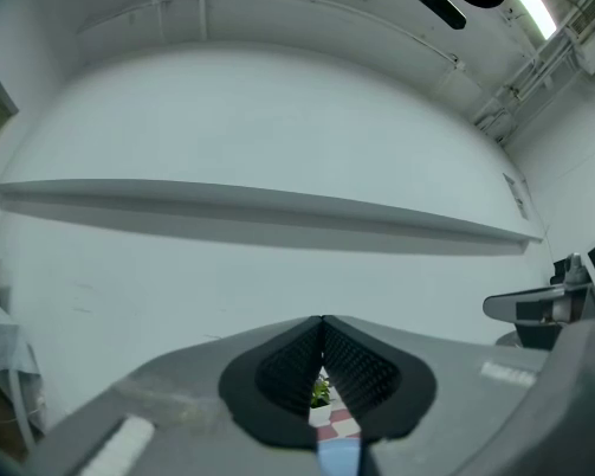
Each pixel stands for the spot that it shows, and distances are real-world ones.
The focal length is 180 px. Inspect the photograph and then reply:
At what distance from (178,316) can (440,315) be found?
3.719 feet

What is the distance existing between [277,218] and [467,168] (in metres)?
1.386

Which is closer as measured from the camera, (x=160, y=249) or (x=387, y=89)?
(x=160, y=249)

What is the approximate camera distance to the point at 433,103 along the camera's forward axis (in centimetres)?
122.3

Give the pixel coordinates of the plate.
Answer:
(335, 468)

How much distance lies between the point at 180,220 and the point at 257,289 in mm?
414

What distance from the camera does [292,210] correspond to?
726 mm

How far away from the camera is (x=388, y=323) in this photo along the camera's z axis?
0.653 metres

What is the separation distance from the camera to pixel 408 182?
0.708 metres

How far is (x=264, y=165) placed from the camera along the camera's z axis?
0.610 metres

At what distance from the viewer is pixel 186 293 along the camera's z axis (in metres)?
0.583

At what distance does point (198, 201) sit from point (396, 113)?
1322 millimetres

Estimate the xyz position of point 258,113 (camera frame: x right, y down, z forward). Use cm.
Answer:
(-19.0, -56.9, 70.4)

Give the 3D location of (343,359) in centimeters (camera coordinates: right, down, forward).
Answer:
(2.4, 6.7, 8.6)

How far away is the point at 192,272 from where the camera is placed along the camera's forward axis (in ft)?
2.000

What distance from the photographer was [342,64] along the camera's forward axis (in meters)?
1.105

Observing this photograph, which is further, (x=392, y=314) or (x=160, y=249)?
(x=392, y=314)

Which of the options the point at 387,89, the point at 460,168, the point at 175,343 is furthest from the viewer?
the point at 387,89
